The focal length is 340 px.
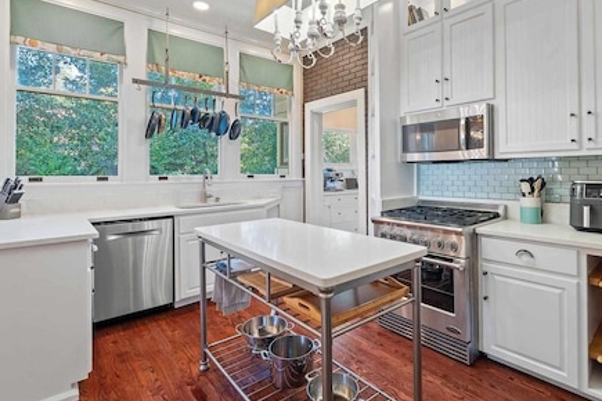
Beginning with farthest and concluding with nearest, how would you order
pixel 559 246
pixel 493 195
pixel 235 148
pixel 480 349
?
pixel 235 148
pixel 493 195
pixel 480 349
pixel 559 246

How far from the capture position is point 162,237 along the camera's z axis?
9.95 ft

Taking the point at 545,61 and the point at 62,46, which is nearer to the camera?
the point at 545,61

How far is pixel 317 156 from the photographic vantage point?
14.9 ft

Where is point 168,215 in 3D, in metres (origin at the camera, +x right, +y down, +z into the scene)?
(-1.15, 0.11, 3.06)

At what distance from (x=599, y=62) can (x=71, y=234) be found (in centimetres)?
318

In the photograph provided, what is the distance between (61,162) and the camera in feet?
10.3

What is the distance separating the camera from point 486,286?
2.14 meters

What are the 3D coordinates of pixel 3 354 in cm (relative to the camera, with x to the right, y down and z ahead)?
(-148, 76, 185)

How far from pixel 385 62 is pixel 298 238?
1.88 metres

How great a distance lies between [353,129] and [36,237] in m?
4.93

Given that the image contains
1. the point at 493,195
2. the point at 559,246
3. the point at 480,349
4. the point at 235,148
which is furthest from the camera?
the point at 235,148

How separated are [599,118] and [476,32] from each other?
1015 mm

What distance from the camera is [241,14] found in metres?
3.47

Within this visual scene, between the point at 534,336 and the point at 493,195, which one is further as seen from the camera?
the point at 493,195

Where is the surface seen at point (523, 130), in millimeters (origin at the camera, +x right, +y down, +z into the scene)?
(1528, -484, 2205)

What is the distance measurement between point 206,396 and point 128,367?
0.66m

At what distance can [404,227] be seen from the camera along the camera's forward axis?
2479 mm

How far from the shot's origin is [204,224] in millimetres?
3264

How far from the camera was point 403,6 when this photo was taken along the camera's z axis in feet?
9.40

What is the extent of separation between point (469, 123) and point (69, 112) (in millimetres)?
3445

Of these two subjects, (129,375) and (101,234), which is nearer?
(129,375)

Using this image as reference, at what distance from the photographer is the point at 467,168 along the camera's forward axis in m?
2.81
